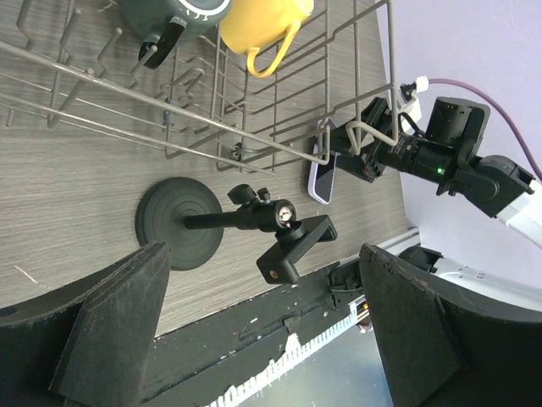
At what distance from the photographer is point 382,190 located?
30.13 inches

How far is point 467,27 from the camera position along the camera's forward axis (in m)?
0.74

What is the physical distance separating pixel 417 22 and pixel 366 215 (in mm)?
508

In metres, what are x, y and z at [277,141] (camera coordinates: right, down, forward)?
(0.009, -0.103, 0.534)

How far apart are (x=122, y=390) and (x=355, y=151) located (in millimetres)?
447

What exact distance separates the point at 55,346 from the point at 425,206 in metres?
0.91

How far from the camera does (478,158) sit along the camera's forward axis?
0.45 meters

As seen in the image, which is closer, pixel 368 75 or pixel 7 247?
pixel 7 247

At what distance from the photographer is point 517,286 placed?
0.48m

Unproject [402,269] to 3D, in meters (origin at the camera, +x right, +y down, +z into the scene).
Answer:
(0.041, 0.020, 0.104)

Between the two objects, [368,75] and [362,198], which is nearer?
[362,198]

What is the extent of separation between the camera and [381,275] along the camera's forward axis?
0.12 meters

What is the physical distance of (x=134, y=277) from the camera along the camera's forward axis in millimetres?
107

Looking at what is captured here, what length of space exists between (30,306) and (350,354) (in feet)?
2.10

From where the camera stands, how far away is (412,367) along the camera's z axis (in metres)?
0.10

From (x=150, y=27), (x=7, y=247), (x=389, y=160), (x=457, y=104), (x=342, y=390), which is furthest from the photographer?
(x=342, y=390)

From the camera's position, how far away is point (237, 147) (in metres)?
0.43

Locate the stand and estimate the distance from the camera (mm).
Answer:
(254, 220), 290 mm
